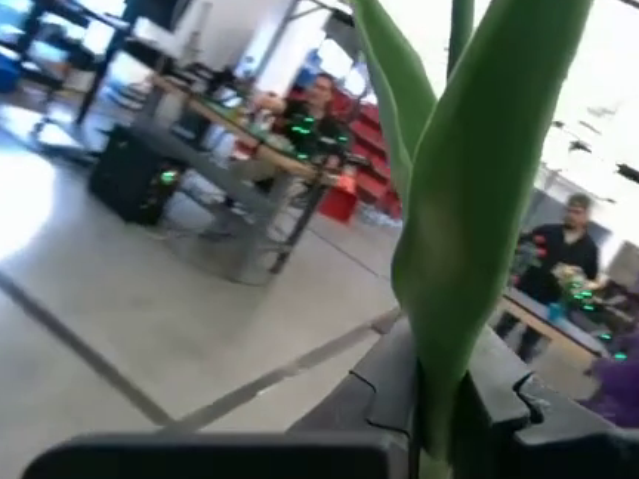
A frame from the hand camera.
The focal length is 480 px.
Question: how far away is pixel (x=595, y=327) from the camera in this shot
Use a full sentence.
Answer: Pixel (x=595, y=327) lies at roughly 274 cm from the camera.

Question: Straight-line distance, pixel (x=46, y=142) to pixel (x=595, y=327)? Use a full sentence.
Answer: Going straight from pixel (x=46, y=142) to pixel (x=595, y=327) covers 380 cm.

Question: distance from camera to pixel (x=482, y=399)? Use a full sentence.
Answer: Along the camera's viewing axis, pixel (x=482, y=399) is 6 cm out.

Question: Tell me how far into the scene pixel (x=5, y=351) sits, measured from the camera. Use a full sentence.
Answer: The range from the camera to pixel (x=5, y=351) is 171 cm.

